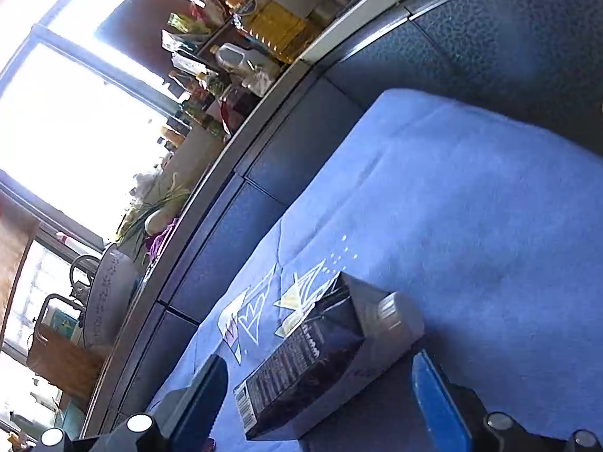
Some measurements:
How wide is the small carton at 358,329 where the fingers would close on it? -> 5.2 cm
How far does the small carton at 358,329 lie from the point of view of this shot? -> 15.5 cm
